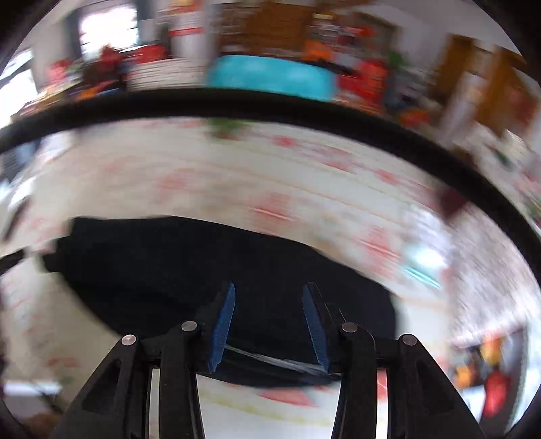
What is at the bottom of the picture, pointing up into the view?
It is a pair of black gripper fingers with blue tips.
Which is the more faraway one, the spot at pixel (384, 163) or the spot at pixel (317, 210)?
the spot at pixel (384, 163)
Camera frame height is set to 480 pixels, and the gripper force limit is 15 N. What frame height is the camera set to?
The camera frame height is set to 480 pixels.
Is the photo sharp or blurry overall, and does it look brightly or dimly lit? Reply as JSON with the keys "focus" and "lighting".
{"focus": "blurry", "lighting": "bright"}
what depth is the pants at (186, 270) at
24.4 centimetres
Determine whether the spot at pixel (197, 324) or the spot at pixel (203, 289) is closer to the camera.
the spot at pixel (197, 324)
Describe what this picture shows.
A gripper with two fingers is over a dark piece of cloth, which looks like folded black clothing, on a pale patterned surface, with blurry clutter around it.
